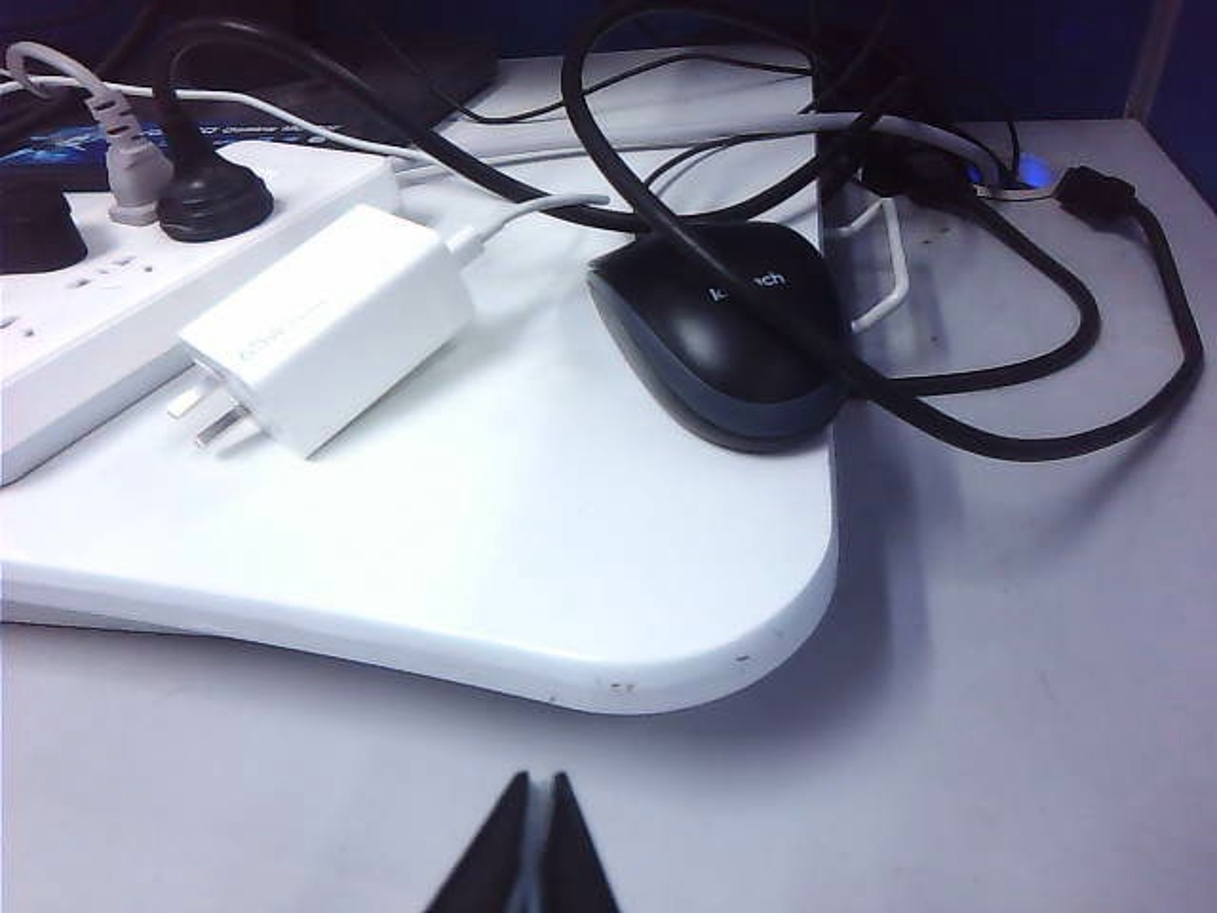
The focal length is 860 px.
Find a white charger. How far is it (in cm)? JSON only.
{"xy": [333, 324], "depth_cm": 23.4}
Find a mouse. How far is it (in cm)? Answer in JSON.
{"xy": [733, 333], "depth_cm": 22.3}
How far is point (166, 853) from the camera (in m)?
0.21
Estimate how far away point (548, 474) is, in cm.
23.0
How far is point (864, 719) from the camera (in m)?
0.23
